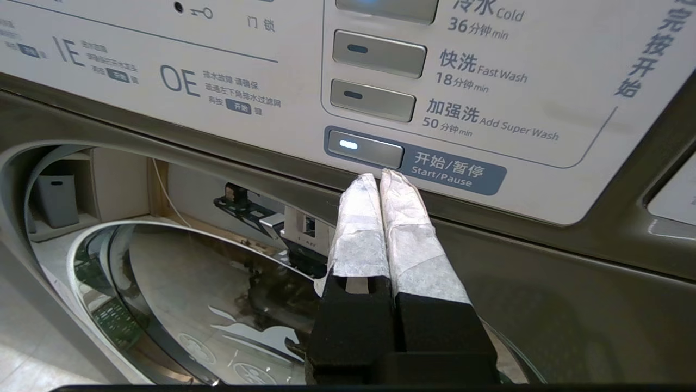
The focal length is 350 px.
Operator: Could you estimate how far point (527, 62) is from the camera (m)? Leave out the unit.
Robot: 0.127
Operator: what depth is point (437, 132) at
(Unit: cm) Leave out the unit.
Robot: 15.5
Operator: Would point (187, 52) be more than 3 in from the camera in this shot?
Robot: Yes.
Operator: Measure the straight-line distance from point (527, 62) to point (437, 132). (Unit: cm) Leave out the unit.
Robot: 4.3
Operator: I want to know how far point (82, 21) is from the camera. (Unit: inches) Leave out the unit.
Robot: 6.9
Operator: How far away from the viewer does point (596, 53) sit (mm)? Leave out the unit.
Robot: 119
